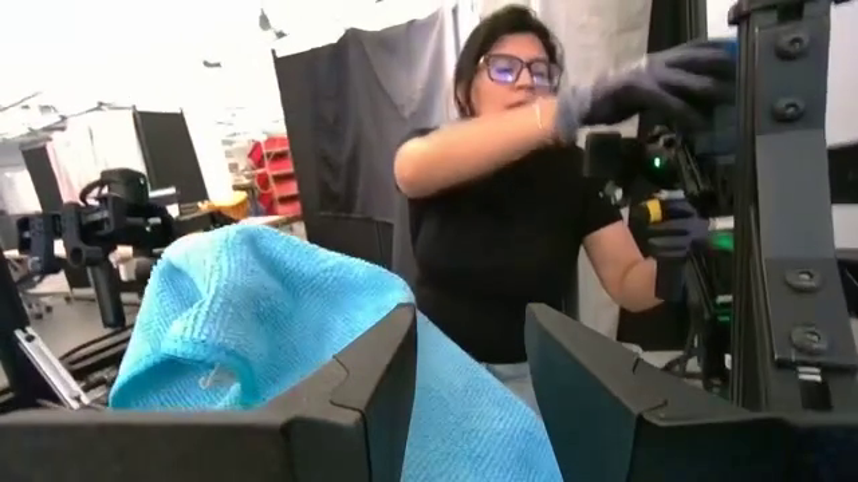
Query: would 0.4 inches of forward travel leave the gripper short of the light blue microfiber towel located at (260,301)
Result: Yes
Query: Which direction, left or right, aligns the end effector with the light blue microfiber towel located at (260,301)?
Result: From what I can see, left.
